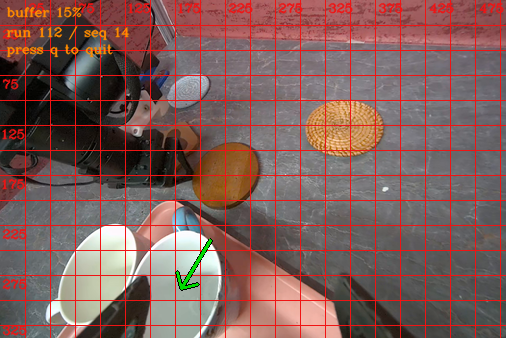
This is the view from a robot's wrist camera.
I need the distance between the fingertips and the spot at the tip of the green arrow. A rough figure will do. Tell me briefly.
Around 7 inches, I'd say.
